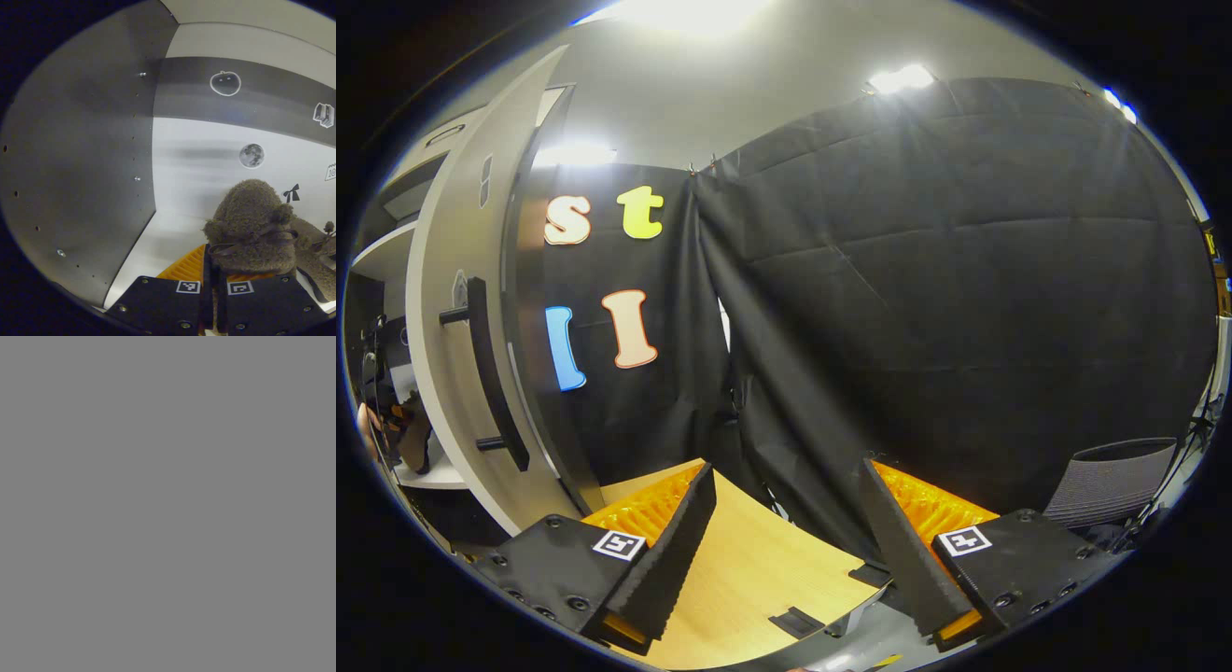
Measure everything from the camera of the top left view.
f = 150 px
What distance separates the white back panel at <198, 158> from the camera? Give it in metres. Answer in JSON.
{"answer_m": 0.232}

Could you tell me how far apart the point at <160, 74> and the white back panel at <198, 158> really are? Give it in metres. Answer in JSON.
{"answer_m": 0.172}

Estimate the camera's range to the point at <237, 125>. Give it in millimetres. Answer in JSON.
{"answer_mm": 189}

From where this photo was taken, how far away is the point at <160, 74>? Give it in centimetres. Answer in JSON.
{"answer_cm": 19.6}

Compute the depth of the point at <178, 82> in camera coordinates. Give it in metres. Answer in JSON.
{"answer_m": 0.194}

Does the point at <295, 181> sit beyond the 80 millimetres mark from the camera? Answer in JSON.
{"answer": true}

